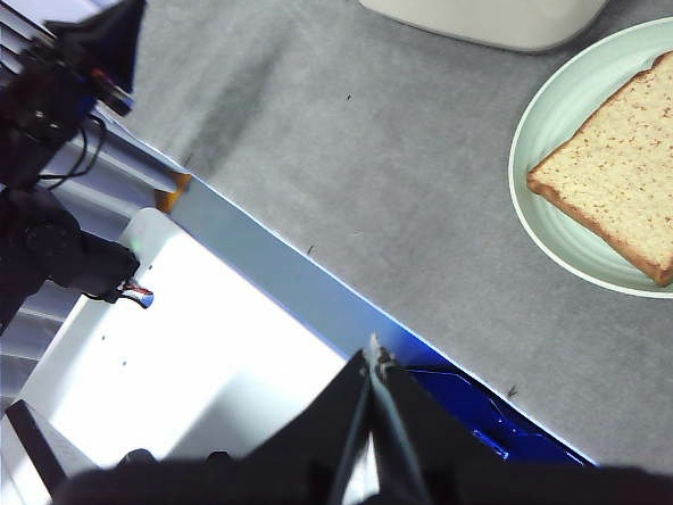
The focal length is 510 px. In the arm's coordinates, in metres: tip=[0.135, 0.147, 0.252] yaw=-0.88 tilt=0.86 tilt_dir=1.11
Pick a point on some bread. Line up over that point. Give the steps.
Bread: at (642, 175)
Where the gripper would land: (530, 434)
Offset right in the picture ≈ 0.093 m
Offset up in the picture ≈ 0.154 m
Picture right, in the arm's axes = (cos(yaw), sin(yaw)) = (cos(-0.88), sin(-0.88)) = (0.637, -0.771)
Picture up, in the arm's axes = (-sin(yaw), cos(yaw)) = (0.771, 0.637)
Move = offset right × picture right + offset up × picture up = 0.093 × (0.637, -0.771) + 0.154 × (0.771, 0.637) = (0.178, 0.026) m
Goal = tip + move = (0.135, 0.147) + (0.178, 0.026) = (0.313, 0.173) m
Distance to move = √(0.178² + 0.026²) = 0.180 m
Already lined up (within 0.02 m)? 0.180 ≥ 0.02, so no
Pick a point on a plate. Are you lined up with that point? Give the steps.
Plate: at (546, 106)
Where the gripper would land: (530, 434)
Offset right in the picture ≈ 0.042 m
Offset up in the picture ≈ 0.228 m
Picture right, in the arm's axes = (cos(yaw), sin(yaw)) = (cos(-0.88), sin(-0.88)) = (0.637, -0.771)
Picture up, in the arm's axes = (-sin(yaw), cos(yaw)) = (0.771, 0.637)
Move = offset right × picture right + offset up × picture up = 0.042 × (0.637, -0.771) + 0.228 × (0.771, 0.637) = (0.203, 0.113) m
Goal = tip + move = (0.135, 0.147) + (0.203, 0.113) = (0.338, 0.260) m
Distance to move = √(0.203² + 0.113²) = 0.232 m
Lined up (within 0.02 m)? 0.232 ≥ 0.02, so no
